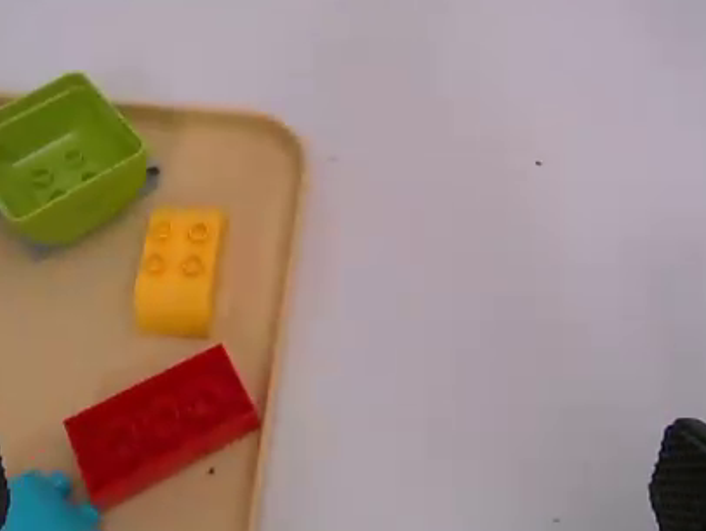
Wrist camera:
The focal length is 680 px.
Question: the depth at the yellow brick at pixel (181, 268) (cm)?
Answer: Approximately 29 cm

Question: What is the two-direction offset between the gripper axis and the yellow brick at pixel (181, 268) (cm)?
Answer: Left by 6 cm, then down by 7 cm

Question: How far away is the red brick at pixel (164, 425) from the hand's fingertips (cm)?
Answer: Approximately 17 cm

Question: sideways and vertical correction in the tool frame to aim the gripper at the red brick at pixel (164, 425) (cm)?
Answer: Left by 6 cm, then down by 11 cm

